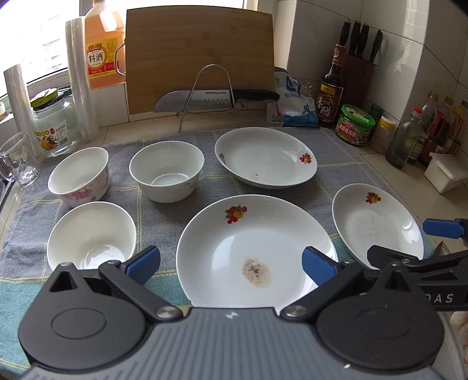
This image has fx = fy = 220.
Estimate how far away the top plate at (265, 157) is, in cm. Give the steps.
Physical size ~ 17.8 cm
Opposite edges: (214, 148), (316, 167)
Size in pixels = sqrt((316 - 214)**2 + (167 - 148)**2) = 104 px
Depth = focal length * physical size / size in pixels = 220 * 17.8 / 104 = 37.7 cm
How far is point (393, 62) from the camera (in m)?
0.390
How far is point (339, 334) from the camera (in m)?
0.045
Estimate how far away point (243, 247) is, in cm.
25.9
